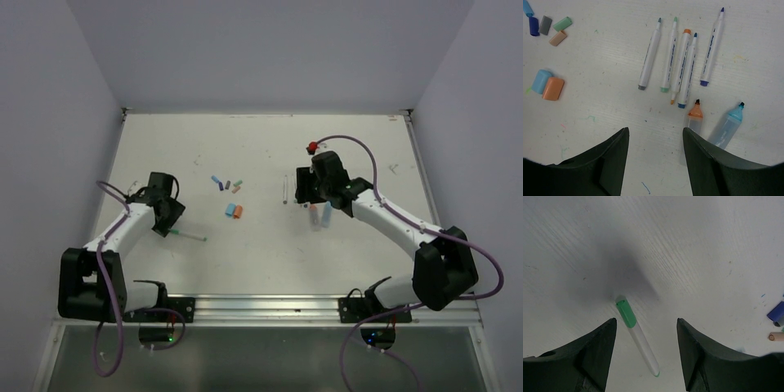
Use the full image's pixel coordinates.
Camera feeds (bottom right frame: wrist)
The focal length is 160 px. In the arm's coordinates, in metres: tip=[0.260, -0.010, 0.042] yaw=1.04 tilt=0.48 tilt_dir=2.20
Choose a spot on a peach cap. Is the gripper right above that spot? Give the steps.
Peach cap: at (776, 337)
Spot straight below the gripper: (641, 305)
Offset right in the image: about 0.205 m
Offset up in the image: about -0.073 m
Image right, in the arm's axes = (cos(yaw), sin(yaw)) = (cos(1.04), sin(1.04)) = (0.506, 0.862)
Image up, in the arm's axes = (-sin(yaw), cos(yaw)) = (-0.862, 0.506)
Move = offset right * image right + offset up * image up = 0.205 * (0.506, 0.862) + (-0.073) * (-0.862, 0.506) = (0.167, 0.140) m
New position = tip + move = (0.260, -0.010) + (0.167, 0.140) = (0.427, 0.130) m
Distance to move = sqrt(0.167^2 + 0.140^2) = 0.218 m
Lined up (within 0.02 m)? 0.218 >= 0.02, so no
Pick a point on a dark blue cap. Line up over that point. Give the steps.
Dark blue cap: at (776, 312)
Spot straight below the gripper: (641, 305)
Offset right in the image: about 0.190 m
Offset up in the image: about -0.028 m
Image right, in the arm's axes = (cos(yaw), sin(yaw)) = (cos(1.04), sin(1.04)) = (0.506, 0.862)
Image up, in the arm's axes = (-sin(yaw), cos(yaw)) = (-0.862, 0.506)
Move = offset right * image right + offset up * image up = 0.190 * (0.506, 0.862) + (-0.028) * (-0.862, 0.506) = (0.120, 0.150) m
New position = tip + move = (0.260, -0.010) + (0.120, 0.150) = (0.380, 0.140) m
Distance to move = sqrt(0.120^2 + 0.150^2) = 0.192 m
Lined up before moving (within 0.02 m)? 0.192 >= 0.02, so no
